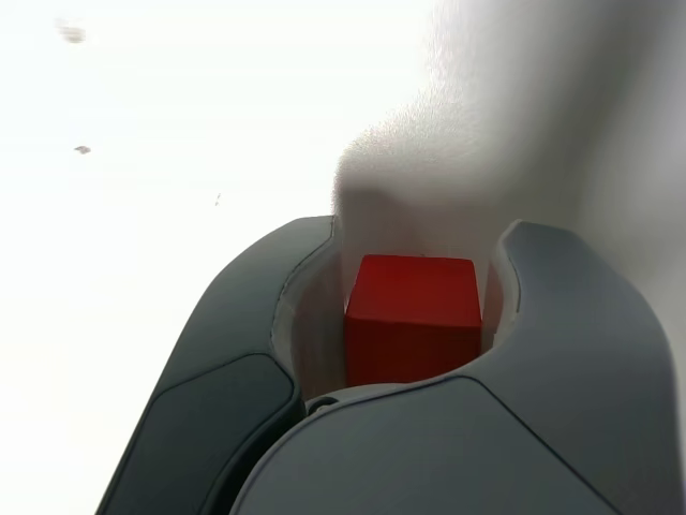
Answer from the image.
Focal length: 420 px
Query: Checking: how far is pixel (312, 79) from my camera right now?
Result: 14.4 cm
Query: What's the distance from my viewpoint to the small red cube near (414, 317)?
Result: 12.1 cm
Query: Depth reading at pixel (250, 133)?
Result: 15.7 cm
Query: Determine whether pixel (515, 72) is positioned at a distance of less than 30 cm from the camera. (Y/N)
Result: Y
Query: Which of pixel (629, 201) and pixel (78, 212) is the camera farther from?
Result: pixel (78, 212)
